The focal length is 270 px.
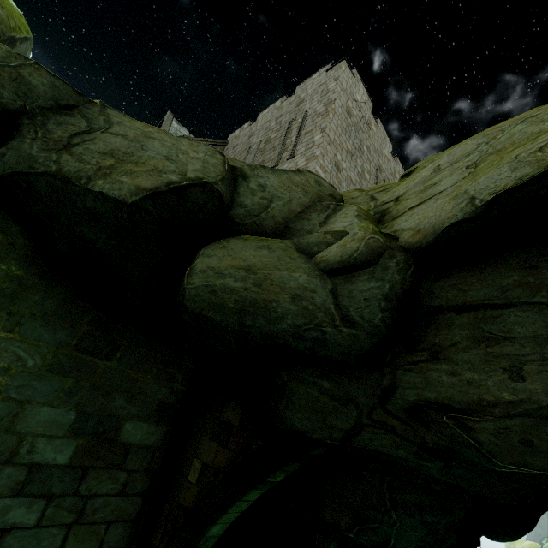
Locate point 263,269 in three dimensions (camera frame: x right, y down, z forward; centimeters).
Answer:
(-16, -7, 419)

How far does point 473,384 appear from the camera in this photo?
3350mm

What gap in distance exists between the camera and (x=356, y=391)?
157 inches

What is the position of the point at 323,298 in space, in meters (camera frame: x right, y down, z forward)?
(0.74, 0.37, 4.11)

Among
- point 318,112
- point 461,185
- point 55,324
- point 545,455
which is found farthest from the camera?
point 318,112

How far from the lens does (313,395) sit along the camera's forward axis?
13.4 ft

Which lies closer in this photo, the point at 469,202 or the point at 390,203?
the point at 469,202

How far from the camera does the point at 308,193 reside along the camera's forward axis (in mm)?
5637

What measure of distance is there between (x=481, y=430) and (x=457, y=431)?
9.7 inches

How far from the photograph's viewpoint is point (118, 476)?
5.41m

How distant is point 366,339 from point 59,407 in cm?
541

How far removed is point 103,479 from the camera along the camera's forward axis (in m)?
5.21

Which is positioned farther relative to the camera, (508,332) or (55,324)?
(55,324)

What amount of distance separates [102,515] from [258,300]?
5.25 m

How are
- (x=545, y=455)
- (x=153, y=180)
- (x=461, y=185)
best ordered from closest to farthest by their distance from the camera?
(x=545, y=455)
(x=461, y=185)
(x=153, y=180)

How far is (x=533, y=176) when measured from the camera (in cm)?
278

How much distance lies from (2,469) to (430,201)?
7779mm

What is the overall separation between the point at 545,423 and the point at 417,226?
265cm

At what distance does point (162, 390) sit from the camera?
6.23 metres

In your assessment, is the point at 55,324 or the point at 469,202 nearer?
the point at 469,202

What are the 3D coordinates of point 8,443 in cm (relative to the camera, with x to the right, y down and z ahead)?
(-422, 270, 436)

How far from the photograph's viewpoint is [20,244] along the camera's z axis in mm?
4746

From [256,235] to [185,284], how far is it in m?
1.69
